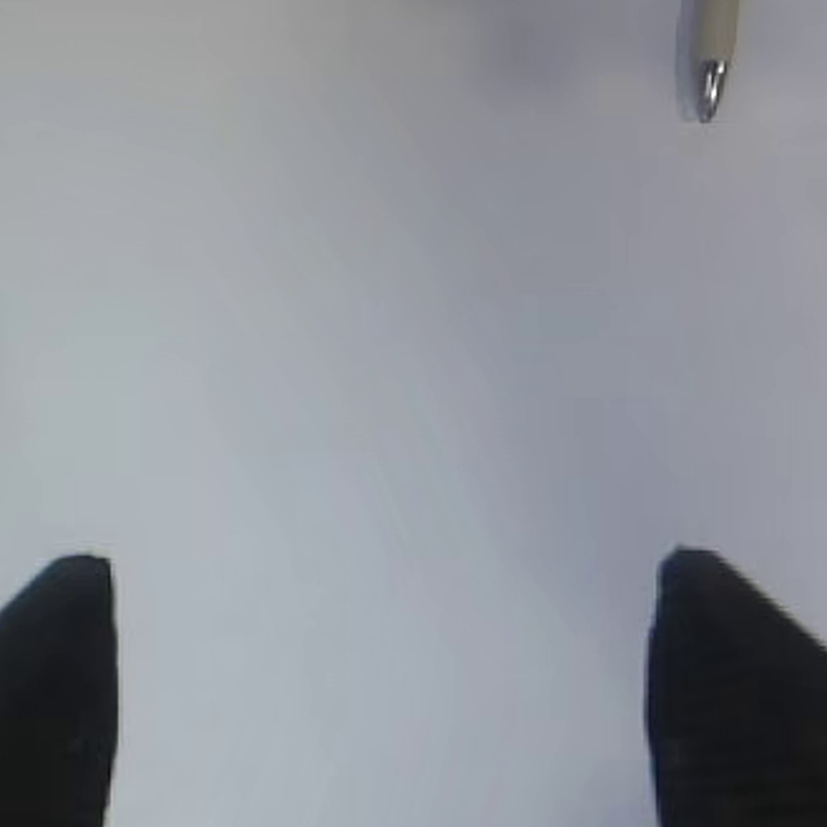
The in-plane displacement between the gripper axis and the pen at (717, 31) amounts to 10 centimetres to the right and 2 centimetres up.
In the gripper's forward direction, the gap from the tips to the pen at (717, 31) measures 25 centimetres.
